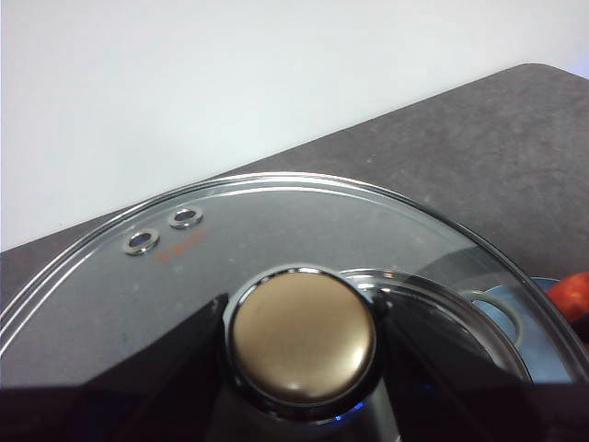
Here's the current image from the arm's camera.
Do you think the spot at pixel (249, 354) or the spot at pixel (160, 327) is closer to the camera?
The nearer one is the spot at pixel (249, 354).
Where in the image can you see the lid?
(276, 230)
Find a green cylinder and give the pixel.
The camera can't see the green cylinder from here.
